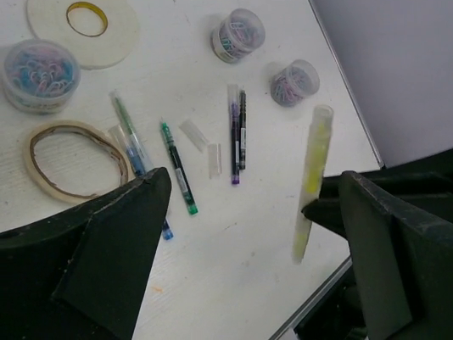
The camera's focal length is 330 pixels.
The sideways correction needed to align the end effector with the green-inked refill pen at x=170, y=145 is 4.3 in left.
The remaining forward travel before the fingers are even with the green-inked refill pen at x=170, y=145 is 6.6 in.
